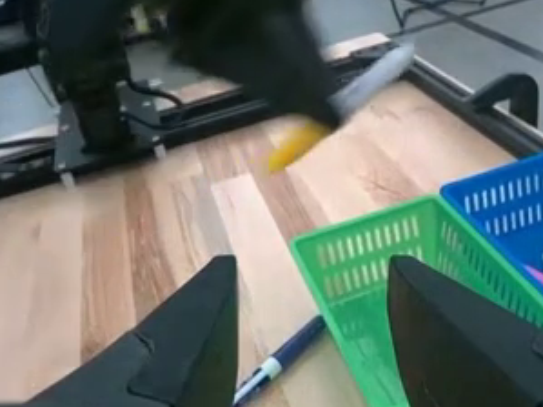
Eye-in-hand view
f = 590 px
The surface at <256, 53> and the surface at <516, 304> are 0.21 m apart.
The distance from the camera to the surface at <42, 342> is 0.45 m.
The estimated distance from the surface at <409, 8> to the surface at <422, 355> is 3.56 m.
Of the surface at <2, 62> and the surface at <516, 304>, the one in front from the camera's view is the surface at <516, 304>.
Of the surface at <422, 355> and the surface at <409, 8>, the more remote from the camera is the surface at <409, 8>.
